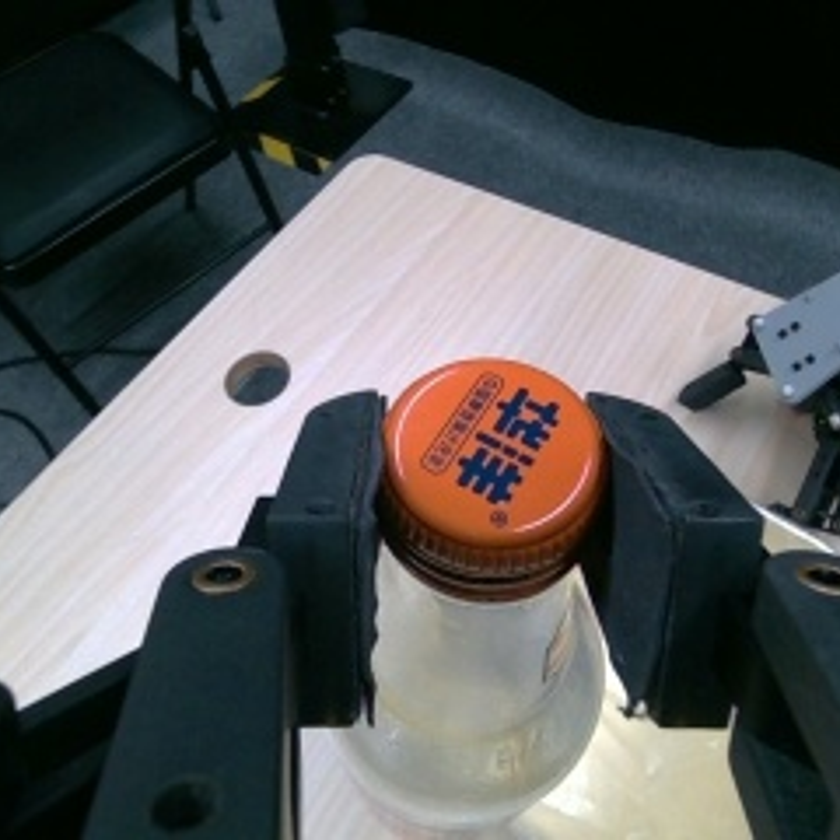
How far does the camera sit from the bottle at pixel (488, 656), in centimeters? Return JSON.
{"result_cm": 11.3}
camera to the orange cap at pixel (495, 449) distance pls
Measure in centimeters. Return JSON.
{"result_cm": 9.2}
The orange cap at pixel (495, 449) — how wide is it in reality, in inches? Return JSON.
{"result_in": 1.0}
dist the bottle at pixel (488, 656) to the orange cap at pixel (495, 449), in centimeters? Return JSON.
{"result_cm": 3.8}
